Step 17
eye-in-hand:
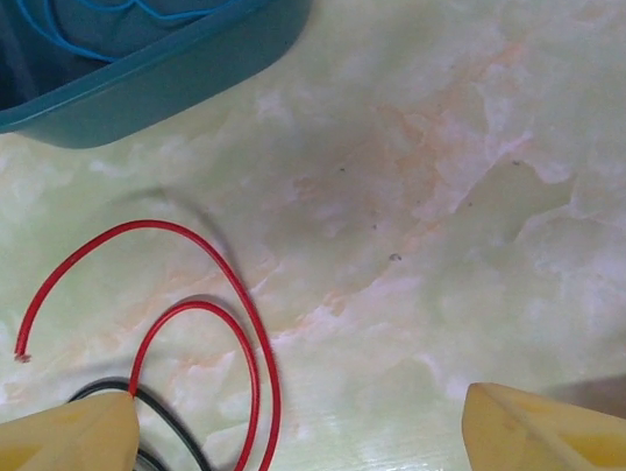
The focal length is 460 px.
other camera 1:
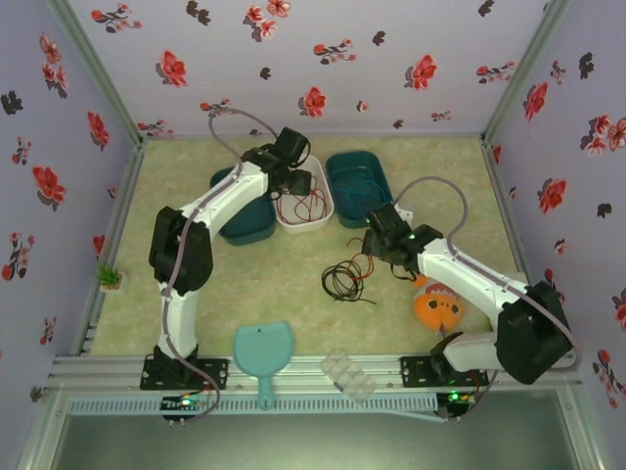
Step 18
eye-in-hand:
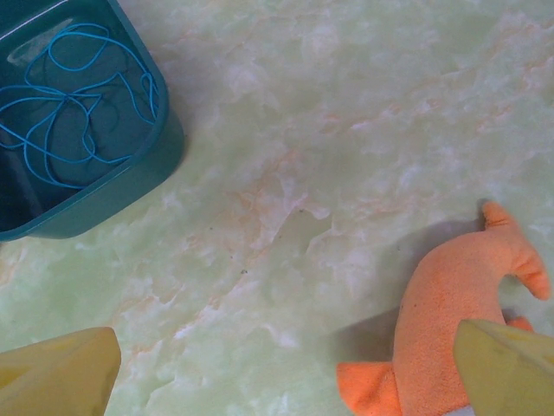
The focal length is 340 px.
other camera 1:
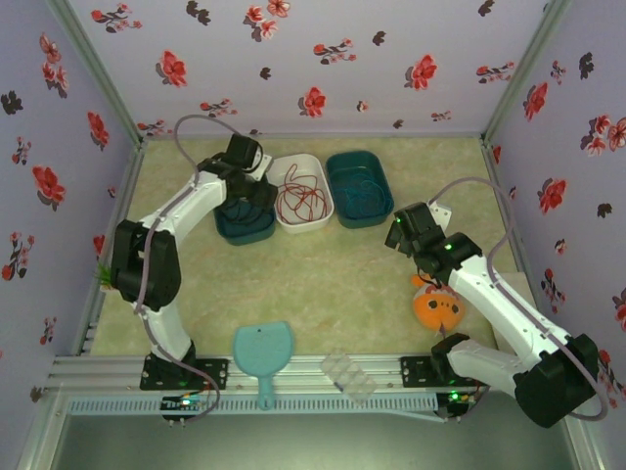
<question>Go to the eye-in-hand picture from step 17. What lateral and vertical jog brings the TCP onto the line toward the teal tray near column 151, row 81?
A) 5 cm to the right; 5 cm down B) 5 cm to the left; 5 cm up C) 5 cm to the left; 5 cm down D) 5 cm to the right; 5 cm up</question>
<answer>B</answer>
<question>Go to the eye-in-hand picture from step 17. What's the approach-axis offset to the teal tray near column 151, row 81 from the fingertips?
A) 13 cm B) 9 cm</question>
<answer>B</answer>
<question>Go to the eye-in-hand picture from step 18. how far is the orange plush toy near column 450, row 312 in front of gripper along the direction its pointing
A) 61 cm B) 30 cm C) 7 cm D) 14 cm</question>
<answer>C</answer>
